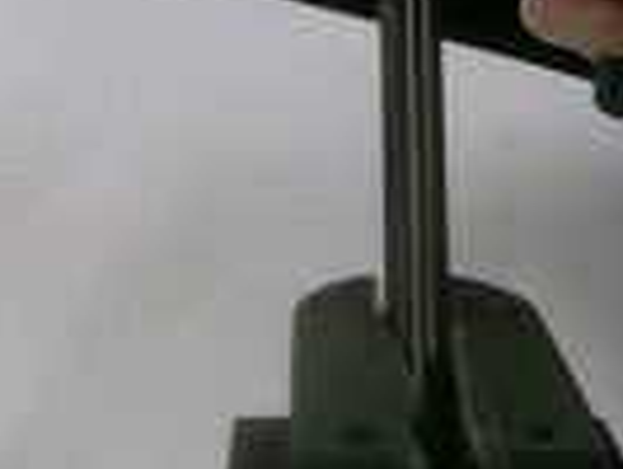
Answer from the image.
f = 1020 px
Need the farther of point (x=170, y=68) and point (x=601, y=2) from the camera. Answer in a sentence.
Checking point (x=170, y=68) against point (x=601, y=2), the farther from the camera turns out to be point (x=170, y=68).

Out of point (x=377, y=119) and point (x=325, y=199), which is closer in? Answer in a sentence.
Of the two, point (x=377, y=119) and point (x=325, y=199), the one nearest the camera is point (x=325, y=199).

In this picture, how far from the camera is point (x=67, y=21)? Answer in a sentence.
Looking through the camera, point (x=67, y=21) is about 47.6 cm away.

In this picture, how far from the camera is point (x=213, y=110)? Answer in a sentence.
The distance between the lens and point (x=213, y=110) is 42.8 cm.

